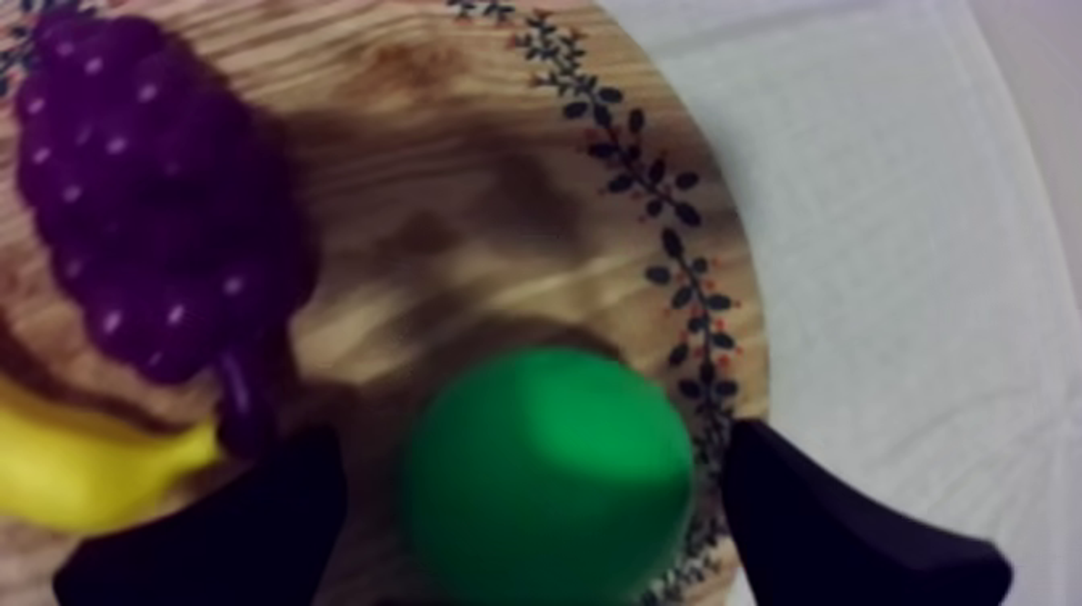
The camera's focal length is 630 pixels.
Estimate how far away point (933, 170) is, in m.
0.217
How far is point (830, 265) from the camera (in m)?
0.200
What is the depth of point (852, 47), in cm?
20.8
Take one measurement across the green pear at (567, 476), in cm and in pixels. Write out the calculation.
Actual size: about 6.1 cm
Opposite edges: (400, 476), (693, 476)
Apparent size = 693 - 400 = 293 px
